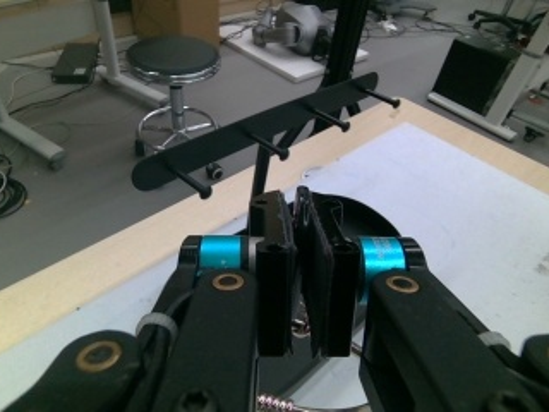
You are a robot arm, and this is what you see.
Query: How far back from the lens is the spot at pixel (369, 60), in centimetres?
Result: 252.3 cm
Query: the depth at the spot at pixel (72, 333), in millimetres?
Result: 331 mm
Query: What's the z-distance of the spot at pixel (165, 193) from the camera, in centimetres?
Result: 140.8 cm
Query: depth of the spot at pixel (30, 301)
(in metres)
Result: 0.367 m
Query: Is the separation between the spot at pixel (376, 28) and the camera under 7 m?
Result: Yes
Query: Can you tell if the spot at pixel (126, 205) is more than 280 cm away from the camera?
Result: No
